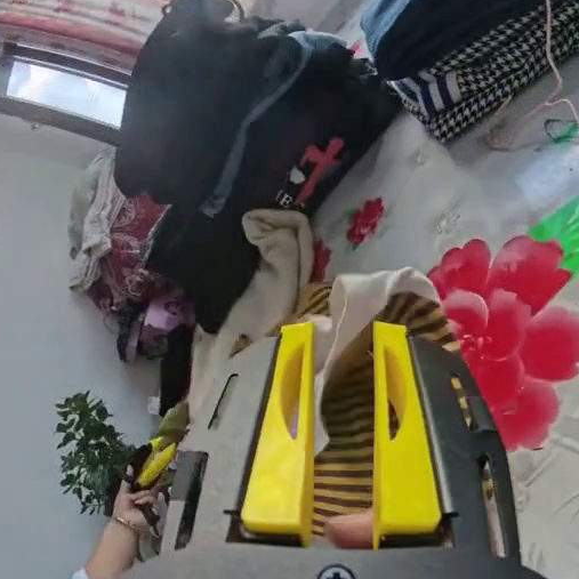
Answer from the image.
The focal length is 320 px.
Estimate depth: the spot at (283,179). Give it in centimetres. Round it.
Roughly 62 cm

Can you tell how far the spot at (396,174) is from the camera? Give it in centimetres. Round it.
Roughly 47 cm

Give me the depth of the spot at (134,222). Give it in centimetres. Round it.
Roughly 139 cm

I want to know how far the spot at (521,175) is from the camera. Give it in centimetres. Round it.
Roughly 27 cm

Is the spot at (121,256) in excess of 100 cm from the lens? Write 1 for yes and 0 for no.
1

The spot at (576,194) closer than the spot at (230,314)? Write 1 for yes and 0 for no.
1

